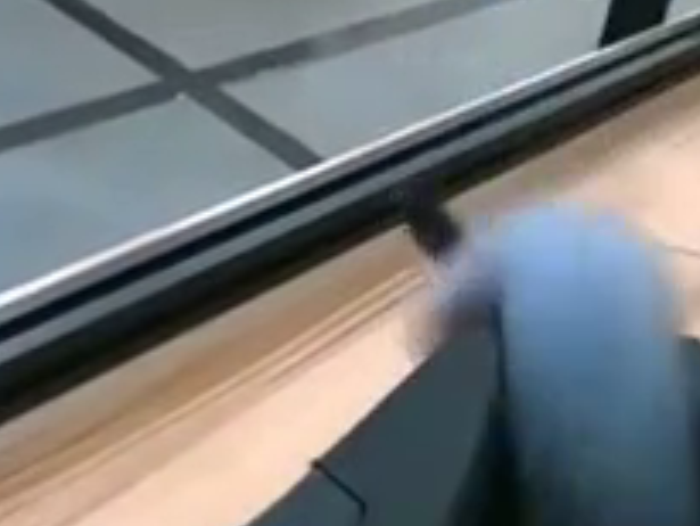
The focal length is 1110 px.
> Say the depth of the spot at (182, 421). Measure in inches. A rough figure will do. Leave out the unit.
12
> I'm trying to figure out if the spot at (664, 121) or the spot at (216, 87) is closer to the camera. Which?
spot at (664, 121)
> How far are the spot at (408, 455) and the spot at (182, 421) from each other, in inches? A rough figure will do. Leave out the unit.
9
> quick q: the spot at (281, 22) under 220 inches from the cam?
yes
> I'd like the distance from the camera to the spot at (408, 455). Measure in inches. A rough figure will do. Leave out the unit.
3
